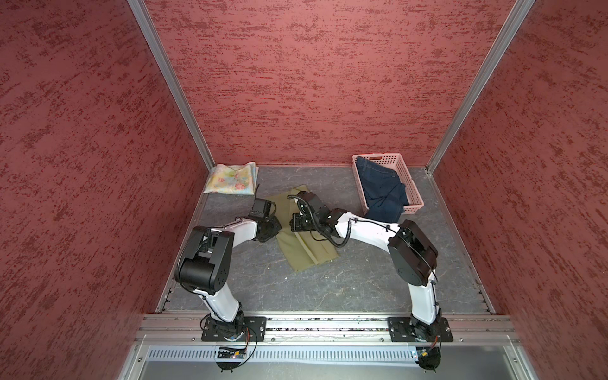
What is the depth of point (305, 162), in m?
1.27
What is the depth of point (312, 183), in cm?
117.5
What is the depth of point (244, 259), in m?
0.91
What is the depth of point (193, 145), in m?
1.10
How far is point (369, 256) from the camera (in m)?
0.93
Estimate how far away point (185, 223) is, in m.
1.03
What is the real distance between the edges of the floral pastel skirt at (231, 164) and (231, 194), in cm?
19.4
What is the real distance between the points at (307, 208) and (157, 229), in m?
0.57
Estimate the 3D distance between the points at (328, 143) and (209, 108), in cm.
57.0
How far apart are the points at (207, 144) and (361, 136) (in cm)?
77.8
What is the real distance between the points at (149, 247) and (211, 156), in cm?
56.9
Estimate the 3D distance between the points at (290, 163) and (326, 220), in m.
0.65
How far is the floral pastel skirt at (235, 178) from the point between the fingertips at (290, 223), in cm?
42.5
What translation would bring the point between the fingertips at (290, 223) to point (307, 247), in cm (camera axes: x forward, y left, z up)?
-4.6, -6.7, -8.3
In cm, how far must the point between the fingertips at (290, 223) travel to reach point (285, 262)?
15.4
